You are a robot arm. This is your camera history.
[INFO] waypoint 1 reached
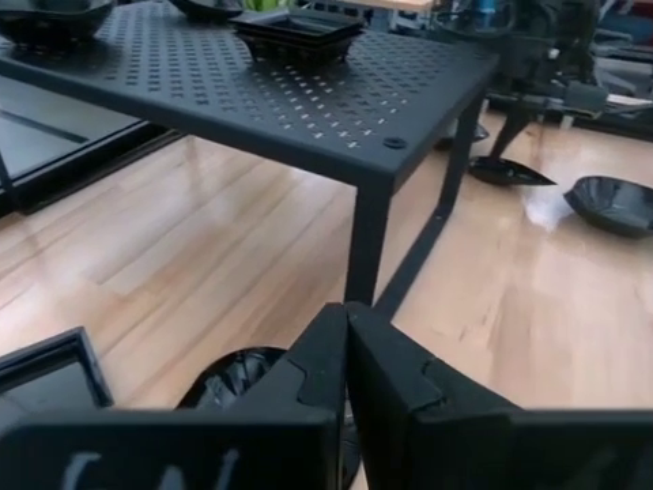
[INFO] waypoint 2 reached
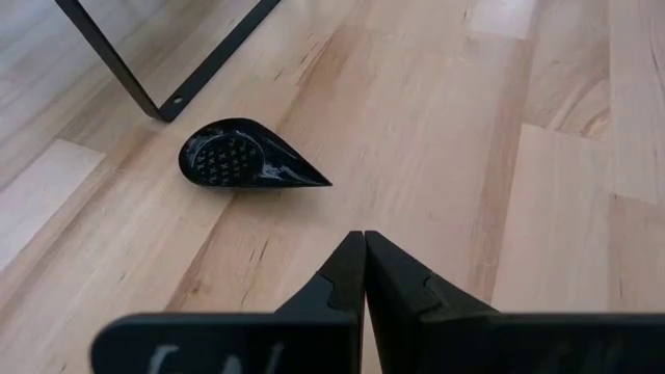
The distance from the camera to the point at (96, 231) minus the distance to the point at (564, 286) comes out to 32 millimeters.
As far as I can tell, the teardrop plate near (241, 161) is 186 millimeters from the camera.
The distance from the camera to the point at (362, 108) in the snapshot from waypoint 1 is 219 millimeters.
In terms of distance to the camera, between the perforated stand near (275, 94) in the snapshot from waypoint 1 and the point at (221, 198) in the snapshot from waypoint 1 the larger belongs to the point at (221, 198) in the snapshot from waypoint 1.
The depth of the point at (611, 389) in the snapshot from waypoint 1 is 266 millimeters.
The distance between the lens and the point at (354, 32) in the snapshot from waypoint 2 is 255 millimeters.
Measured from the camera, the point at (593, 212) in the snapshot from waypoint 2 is 168 millimeters away.
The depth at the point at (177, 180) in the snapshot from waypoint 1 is 426 millimeters.
